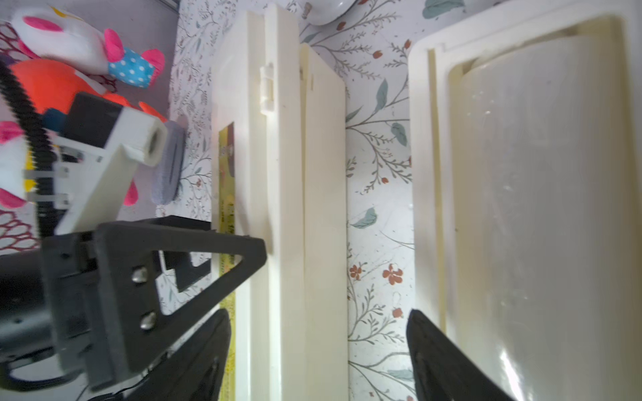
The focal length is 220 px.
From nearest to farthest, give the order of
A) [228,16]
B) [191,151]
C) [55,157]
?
[55,157]
[228,16]
[191,151]

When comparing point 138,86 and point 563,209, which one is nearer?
point 563,209

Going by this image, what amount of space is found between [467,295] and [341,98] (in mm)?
184

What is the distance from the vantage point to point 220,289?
0.126m

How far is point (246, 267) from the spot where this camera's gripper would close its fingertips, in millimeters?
60

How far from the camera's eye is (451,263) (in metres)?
0.114

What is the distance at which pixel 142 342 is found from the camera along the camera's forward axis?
10.2 cm

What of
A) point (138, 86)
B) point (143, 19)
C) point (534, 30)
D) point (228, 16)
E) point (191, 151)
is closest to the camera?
point (534, 30)

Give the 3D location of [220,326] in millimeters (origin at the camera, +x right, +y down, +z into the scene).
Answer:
(-38, 48, 88)

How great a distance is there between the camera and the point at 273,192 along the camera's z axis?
0.493ft

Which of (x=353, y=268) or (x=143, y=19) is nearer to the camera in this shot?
(x=353, y=268)

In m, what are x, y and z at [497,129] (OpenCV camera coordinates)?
(0.086, -0.030, 0.108)

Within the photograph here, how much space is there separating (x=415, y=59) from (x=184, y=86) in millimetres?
511

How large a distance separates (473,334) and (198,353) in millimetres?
122

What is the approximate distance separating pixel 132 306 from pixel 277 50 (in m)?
0.154

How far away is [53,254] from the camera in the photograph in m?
0.097

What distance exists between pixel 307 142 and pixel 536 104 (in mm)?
130

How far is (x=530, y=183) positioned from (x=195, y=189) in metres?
0.456

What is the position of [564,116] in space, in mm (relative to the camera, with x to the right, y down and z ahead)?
(106, -32, 96)

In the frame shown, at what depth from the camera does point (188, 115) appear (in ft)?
1.505

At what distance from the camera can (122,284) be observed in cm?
9.7

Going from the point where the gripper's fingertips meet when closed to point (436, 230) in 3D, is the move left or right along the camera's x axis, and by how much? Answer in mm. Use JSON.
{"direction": "right", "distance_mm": 60}

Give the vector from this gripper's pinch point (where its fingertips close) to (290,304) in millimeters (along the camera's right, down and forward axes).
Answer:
(-19, 16, 54)

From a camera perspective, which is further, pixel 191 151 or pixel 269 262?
pixel 191 151

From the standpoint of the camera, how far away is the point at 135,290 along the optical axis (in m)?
0.102

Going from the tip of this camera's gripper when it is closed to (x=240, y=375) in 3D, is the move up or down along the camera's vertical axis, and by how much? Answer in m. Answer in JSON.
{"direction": "down", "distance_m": 0.059}

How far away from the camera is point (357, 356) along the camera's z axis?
0.209m
